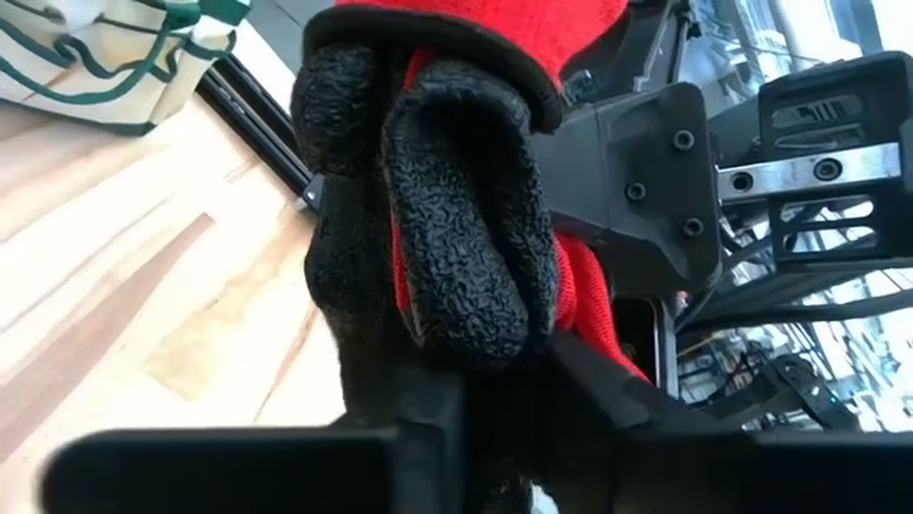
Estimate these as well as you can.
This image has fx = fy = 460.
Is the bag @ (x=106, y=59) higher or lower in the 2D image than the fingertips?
higher

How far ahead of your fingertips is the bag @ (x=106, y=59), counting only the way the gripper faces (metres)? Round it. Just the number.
0.22

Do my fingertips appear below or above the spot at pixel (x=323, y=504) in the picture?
above

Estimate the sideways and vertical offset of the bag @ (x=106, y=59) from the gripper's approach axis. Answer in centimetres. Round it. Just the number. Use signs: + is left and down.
24, -8

